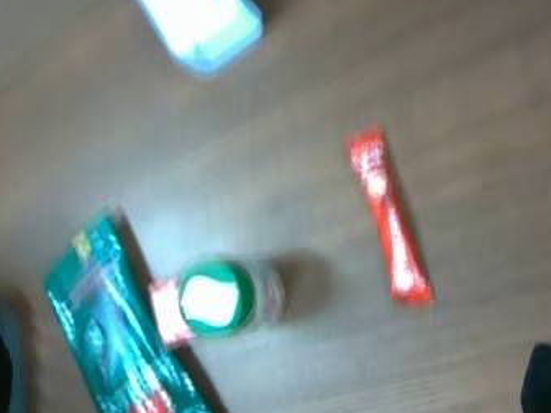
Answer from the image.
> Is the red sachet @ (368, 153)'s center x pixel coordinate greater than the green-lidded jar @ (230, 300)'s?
Yes
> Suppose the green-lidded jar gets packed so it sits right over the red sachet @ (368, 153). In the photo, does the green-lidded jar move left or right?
Right
